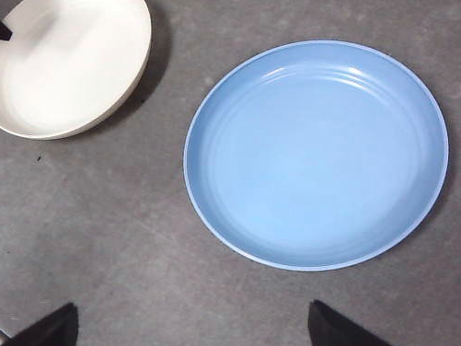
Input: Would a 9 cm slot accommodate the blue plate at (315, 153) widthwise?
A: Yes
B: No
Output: B
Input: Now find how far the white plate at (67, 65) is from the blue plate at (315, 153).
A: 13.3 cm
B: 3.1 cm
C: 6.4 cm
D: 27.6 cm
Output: D
